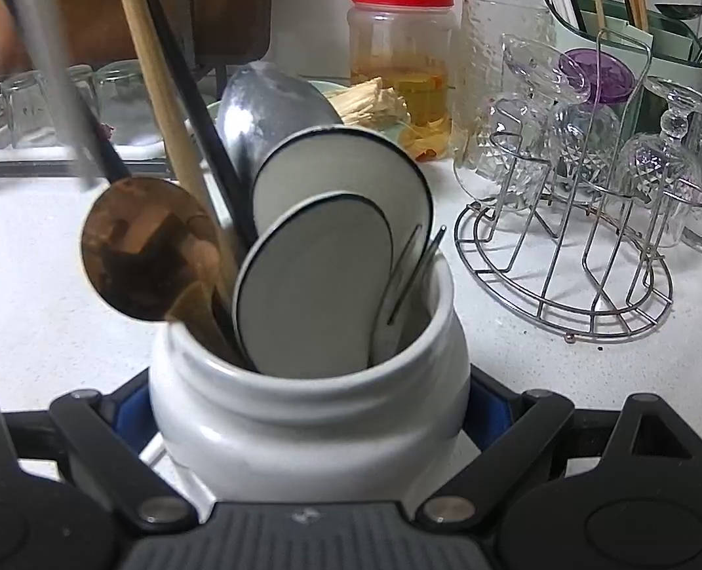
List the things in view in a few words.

White pot, utensils, wire rack, glassware, red-lidded container, gripper

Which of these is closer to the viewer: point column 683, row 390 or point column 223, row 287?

Point column 223, row 287

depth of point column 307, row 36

Approx. 464mm

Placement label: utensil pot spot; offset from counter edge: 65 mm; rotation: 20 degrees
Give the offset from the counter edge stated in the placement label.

65 mm

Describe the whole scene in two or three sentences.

A robot gripper holds a white ceramic pot filled with kitchen utensils, including metal, wooden and white dark-rimmed pieces, above a pale countertop. To the right is a round wire rack with clear glassware behind it. Further back are a clear container with a red lid and yellowish contents, and some upturned glasses on the left.

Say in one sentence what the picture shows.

A black gripper is around a white pot full of kitchen utensils at a light countertop with glassware and a wire rack.

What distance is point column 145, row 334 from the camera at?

Approx. 259mm

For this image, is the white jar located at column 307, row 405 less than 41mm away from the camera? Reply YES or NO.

NO

